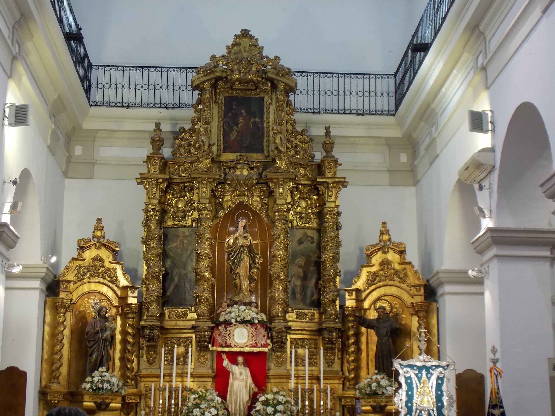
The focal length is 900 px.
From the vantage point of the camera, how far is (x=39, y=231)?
14374 millimetres

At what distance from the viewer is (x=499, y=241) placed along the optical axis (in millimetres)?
11600

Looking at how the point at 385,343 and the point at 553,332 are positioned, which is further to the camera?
the point at 385,343

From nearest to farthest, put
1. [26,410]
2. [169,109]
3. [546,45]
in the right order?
[546,45]
[26,410]
[169,109]

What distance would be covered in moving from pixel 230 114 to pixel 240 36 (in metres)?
1.38

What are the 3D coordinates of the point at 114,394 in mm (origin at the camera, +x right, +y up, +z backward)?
(-2608, -2983, -14257)

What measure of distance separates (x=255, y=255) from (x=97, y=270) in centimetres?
268

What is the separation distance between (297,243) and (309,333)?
62.7 inches

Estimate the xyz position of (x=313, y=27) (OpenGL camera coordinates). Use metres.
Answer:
(0.72, 3.65, -18.32)

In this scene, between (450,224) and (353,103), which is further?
(353,103)

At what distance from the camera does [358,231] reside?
662 inches

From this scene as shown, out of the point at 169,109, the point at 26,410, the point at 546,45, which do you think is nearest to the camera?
the point at 546,45

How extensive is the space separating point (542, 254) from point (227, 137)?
6316mm

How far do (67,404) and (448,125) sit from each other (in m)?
7.20

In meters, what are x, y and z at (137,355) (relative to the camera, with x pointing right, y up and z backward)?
(-2.35, -2.49, -15.06)

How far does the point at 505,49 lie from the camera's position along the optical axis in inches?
448

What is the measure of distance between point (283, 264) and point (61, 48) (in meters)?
5.00

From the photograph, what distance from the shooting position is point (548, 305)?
1156cm

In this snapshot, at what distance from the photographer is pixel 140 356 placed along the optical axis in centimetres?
1497

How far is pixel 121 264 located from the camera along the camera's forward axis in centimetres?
1520

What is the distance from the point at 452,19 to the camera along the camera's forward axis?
1272 cm

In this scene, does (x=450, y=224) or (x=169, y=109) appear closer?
(x=450, y=224)

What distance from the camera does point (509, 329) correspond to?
11.5 m
